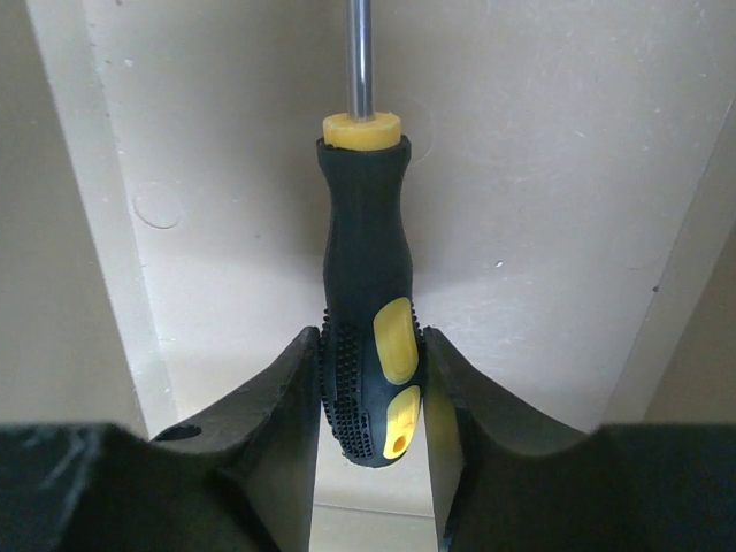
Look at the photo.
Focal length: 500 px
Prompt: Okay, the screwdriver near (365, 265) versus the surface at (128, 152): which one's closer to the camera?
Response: the screwdriver near (365, 265)

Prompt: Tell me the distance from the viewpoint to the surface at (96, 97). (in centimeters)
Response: 13.9 centimeters

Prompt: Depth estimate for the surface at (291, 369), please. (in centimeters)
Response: 10.6 centimeters

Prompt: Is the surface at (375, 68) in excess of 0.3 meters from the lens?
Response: no

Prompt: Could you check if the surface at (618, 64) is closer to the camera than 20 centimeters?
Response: yes

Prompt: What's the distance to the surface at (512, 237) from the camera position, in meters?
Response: 0.150 meters

